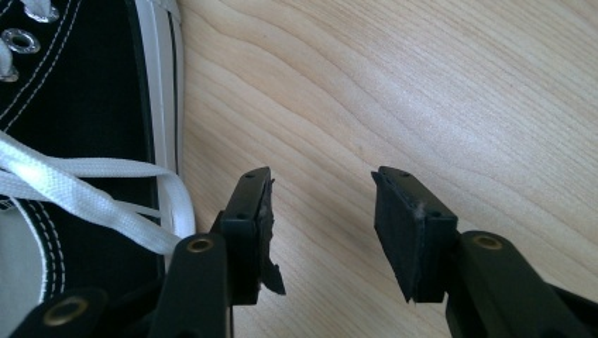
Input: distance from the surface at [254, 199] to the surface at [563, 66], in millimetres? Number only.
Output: 153
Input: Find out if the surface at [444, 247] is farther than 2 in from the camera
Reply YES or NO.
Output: YES.
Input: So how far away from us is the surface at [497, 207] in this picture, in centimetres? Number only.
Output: 14
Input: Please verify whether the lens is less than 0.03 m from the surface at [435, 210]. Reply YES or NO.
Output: NO.
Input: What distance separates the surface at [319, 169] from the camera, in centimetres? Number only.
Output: 15
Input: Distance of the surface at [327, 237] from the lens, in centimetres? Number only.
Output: 14
